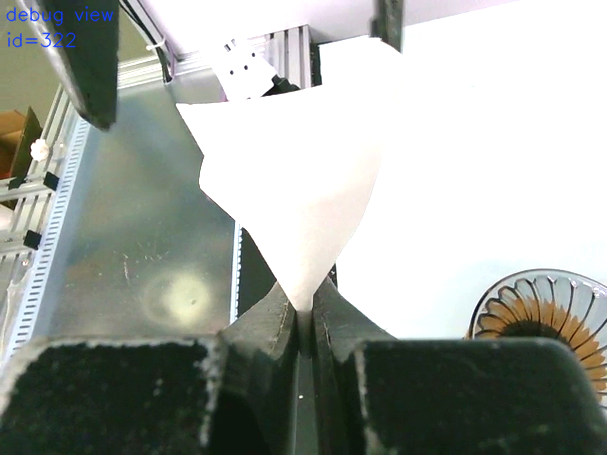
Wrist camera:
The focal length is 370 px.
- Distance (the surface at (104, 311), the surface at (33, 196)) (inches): 13
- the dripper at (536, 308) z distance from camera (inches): 11
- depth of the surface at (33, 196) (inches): 28
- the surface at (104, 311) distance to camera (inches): 22
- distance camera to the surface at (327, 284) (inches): 5
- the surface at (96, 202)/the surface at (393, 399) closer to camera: surface at (393, 399)
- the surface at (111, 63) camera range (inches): 5
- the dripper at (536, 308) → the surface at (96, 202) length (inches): 27
